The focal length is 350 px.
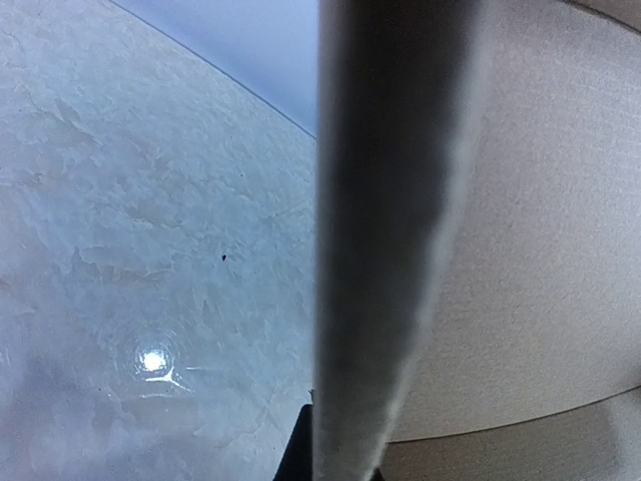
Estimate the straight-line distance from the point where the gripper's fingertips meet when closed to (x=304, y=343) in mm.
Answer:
268

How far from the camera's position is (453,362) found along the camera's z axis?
0.102 metres

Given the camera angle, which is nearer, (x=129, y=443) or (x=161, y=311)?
(x=129, y=443)

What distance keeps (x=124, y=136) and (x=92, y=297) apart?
14.5 cm

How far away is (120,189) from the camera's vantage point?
0.772ft

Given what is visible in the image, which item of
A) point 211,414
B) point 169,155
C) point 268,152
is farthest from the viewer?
point 268,152

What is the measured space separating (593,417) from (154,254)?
308 mm

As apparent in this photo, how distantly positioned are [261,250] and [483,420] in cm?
27.9

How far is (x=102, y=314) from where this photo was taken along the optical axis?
0.185m

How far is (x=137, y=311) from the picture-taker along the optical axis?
209 millimetres

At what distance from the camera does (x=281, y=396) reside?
289 mm

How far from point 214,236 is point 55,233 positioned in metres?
0.151

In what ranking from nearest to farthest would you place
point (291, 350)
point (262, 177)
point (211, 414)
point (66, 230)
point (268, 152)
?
point (66, 230) < point (211, 414) < point (291, 350) < point (262, 177) < point (268, 152)

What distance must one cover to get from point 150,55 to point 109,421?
1.180 ft

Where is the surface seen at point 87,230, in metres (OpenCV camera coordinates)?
(-0.153, -0.007, 0.197)

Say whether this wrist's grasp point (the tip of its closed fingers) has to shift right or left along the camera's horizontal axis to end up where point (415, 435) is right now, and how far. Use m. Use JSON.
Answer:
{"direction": "right", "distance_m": 0.040}

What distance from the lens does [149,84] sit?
12.17 inches

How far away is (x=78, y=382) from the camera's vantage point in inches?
5.97

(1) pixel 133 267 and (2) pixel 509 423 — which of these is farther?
(1) pixel 133 267

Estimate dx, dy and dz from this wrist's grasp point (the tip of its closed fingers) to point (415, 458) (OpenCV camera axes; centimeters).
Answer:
(4.2, 5.0, 4.5)

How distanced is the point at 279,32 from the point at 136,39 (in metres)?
0.227

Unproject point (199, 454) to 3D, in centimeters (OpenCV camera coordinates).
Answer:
(-8.0, 14.0, 19.5)

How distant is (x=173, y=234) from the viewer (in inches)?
10.48

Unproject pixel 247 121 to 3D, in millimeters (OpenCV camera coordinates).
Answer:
(-102, -165, 464)

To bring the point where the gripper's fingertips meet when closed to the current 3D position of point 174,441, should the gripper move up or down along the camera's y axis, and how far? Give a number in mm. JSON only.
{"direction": "down", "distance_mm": 75}

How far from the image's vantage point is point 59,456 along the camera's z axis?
0.120 meters
